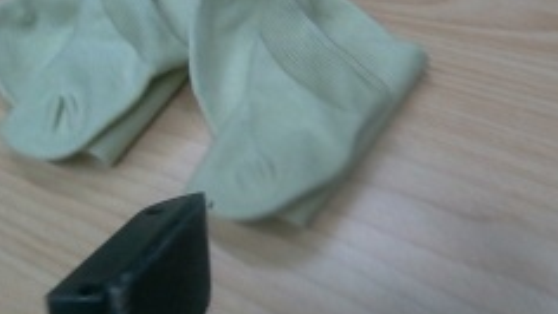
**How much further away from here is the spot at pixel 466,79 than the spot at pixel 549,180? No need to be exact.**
30 mm.

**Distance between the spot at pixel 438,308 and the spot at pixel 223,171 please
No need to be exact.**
82 mm.

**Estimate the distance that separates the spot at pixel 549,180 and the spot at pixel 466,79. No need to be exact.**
50 mm.

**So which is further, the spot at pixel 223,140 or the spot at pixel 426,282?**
The spot at pixel 223,140.

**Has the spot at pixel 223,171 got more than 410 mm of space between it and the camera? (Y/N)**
N.

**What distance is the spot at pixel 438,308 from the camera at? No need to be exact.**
142 mm.

